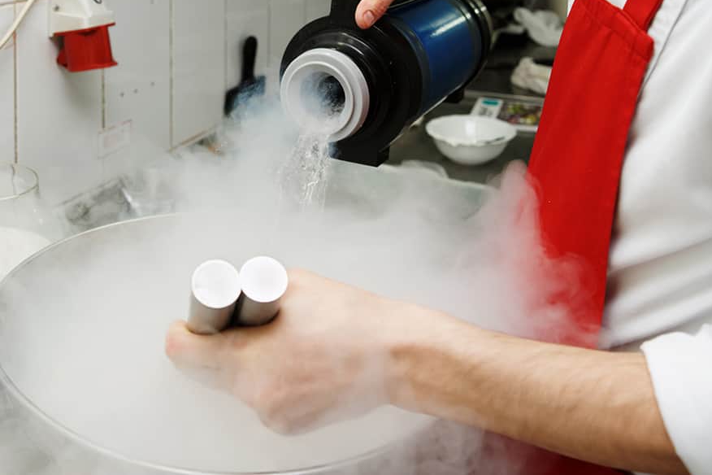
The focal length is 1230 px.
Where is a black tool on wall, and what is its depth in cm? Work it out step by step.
Position in the image: (245, 79)
Opposite edges: (230, 113), (256, 38)
Apparent size = sqrt((256 - 230)^2 + (113 - 38)^2) = 79 px
True size: about 14.2 cm
Distance from the camera = focal length * true size / apparent size = 1230 * 14.2 / 79 = 221.1 cm
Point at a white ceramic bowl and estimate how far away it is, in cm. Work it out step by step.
Position in the image: (471, 137)
Opposite edges: (426, 132), (513, 138)
Apparent size = sqrt((513 - 426)^2 + (138 - 132)^2) = 87 px
True size: about 16.4 cm
Distance from the camera = focal length * true size / apparent size = 1230 * 16.4 / 87 = 231.9 cm
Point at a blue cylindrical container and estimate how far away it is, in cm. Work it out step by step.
Position in the image: (384, 64)
Opposite edges: (292, 115), (483, 6)
Apparent size = sqrt((483 - 292)^2 + (115 - 6)^2) = 220 px
True size: about 23.3 cm
Distance from the camera = focal length * true size / apparent size = 1230 * 23.3 / 220 = 130.3 cm
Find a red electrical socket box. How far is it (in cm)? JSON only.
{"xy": [80, 25], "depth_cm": 160.8}
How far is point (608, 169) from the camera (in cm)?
116.7
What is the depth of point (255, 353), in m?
1.104
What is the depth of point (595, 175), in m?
1.180
